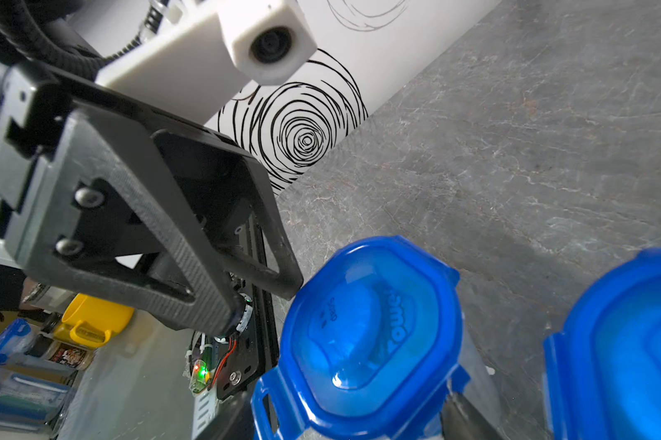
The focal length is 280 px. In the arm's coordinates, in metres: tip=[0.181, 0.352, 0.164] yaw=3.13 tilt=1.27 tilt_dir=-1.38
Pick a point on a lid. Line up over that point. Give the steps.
Lid: at (651, 389)
Spot straight below the gripper: (366, 413)
Gap right in the picture ≈ 0.079 m
Gap up in the picture ≈ -0.005 m, ignoring height (the point only appears above the landing spot because of the viewpoint)
Picture right, in the arm's axes = (cos(yaw), sin(yaw)) = (cos(3.13), sin(3.13)) = (-1.000, 0.012)
Picture up, in the arm's axes = (-sin(yaw), cos(yaw)) = (-0.012, -1.000)
Move = gap right × picture right + gap up × picture up = 0.079 × (-1.000, 0.012) + (-0.005) × (-0.012, -1.000) = (-0.079, 0.006) m
Target = tip + move = (0.181, 0.352) + (-0.079, 0.006) = (0.102, 0.358) m
Distance to move = √((-0.079)² + 0.006²) = 0.079 m
Lined up before moving (within 0.02 m)? 0.079 ≥ 0.02, so no
